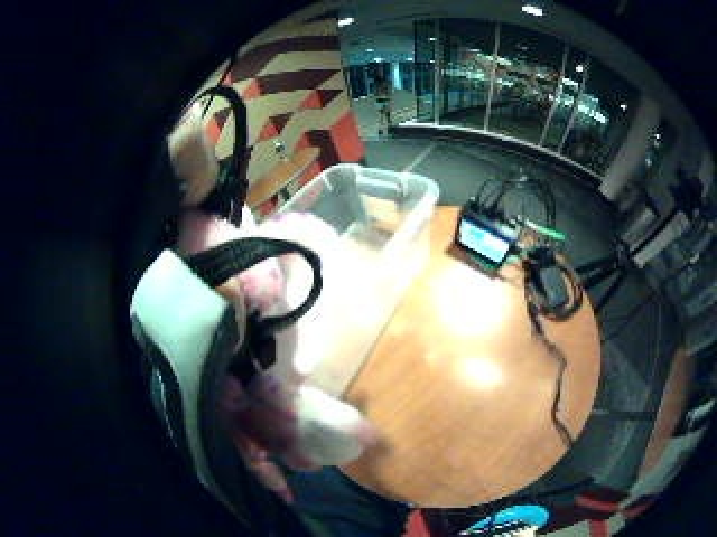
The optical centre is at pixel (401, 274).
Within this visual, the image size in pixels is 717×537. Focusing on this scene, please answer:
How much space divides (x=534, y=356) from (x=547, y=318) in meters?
0.090

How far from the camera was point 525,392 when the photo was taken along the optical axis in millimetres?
234

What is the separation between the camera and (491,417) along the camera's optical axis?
0.741ft

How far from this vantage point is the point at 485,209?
0.310 meters

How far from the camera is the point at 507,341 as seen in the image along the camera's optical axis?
291mm

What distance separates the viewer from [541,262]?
0.299 m

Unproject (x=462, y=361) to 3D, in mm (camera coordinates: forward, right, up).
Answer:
(288, 116, -165)

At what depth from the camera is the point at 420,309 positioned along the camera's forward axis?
34.6 centimetres

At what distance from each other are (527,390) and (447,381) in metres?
0.171

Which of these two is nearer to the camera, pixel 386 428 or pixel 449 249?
pixel 386 428

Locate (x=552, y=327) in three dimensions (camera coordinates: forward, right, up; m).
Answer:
(0.277, 0.329, -0.116)

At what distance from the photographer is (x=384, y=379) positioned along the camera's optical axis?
288 mm

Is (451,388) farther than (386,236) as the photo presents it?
No

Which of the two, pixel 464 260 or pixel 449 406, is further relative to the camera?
pixel 464 260

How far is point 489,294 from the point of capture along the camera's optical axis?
1.114ft

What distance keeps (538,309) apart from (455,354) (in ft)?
0.667

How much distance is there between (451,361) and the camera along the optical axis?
291 millimetres

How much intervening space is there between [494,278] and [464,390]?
24.4 cm

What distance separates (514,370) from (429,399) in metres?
0.175

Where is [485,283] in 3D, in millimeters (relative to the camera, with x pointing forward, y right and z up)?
(352, 185, -18)

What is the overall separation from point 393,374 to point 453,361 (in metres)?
0.117
